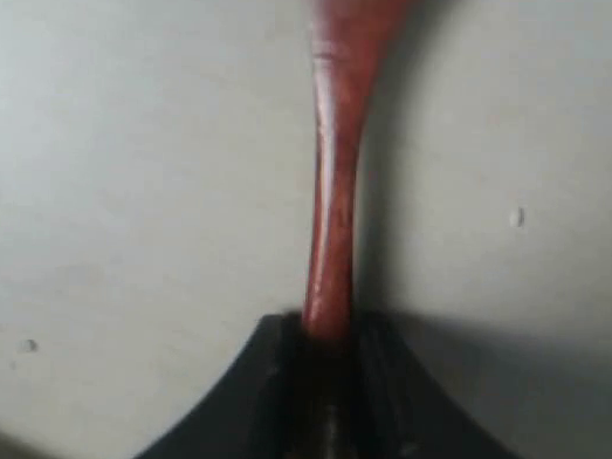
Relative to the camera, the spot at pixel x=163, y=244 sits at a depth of 5 in.
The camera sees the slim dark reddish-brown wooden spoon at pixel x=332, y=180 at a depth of 4 in.
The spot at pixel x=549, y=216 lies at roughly 4 in from the camera.
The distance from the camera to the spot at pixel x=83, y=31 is 4 in.
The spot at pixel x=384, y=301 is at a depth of 5 in.
